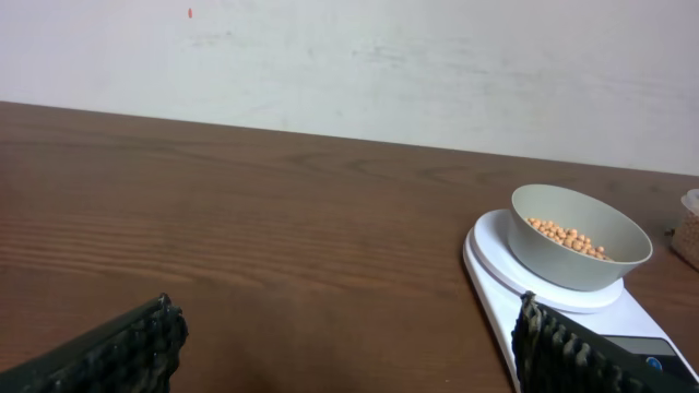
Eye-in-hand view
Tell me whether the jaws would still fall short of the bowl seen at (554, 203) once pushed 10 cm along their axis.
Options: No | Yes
Yes
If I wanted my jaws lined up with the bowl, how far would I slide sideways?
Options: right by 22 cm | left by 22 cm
right by 22 cm
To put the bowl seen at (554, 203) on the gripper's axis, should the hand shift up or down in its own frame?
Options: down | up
down
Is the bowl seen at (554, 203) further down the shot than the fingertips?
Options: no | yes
no
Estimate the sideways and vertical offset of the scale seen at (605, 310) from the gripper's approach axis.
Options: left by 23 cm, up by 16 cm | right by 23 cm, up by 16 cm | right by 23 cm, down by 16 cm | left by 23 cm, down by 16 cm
right by 23 cm, down by 16 cm
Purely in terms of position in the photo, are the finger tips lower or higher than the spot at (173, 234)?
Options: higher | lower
lower
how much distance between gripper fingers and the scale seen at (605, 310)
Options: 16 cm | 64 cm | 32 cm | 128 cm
32 cm
